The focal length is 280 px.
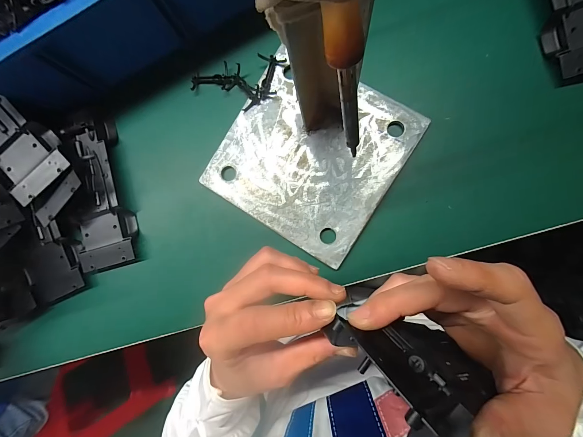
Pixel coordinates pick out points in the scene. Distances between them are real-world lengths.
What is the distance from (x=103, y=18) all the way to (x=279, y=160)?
0.708 feet

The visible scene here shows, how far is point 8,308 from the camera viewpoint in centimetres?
34.7

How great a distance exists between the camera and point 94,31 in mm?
276

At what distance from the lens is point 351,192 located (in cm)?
31.0

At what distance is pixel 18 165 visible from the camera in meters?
0.317

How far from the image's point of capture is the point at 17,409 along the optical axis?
0.592 metres

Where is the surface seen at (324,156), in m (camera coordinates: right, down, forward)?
(0.038, -0.071, 0.315)

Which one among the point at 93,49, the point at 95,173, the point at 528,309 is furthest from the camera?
the point at 95,173

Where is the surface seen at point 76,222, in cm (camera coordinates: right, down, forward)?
(-27.0, 0.5, 34.6)

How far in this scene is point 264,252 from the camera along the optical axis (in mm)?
203

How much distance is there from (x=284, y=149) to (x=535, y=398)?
28.5cm

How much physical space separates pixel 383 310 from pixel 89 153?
379mm

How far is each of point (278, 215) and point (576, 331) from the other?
900mm

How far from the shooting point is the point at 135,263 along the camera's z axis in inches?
13.75

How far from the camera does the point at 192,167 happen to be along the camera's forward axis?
0.343m

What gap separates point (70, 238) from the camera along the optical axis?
352 millimetres

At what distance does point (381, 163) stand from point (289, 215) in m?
0.118

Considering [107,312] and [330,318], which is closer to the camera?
[330,318]

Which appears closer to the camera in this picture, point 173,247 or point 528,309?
point 528,309

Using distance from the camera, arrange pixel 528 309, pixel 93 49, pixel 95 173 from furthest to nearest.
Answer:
pixel 95 173 → pixel 93 49 → pixel 528 309

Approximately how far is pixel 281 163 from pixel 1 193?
0.324 m

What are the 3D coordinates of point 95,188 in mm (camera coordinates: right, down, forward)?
(-240, -37, 338)
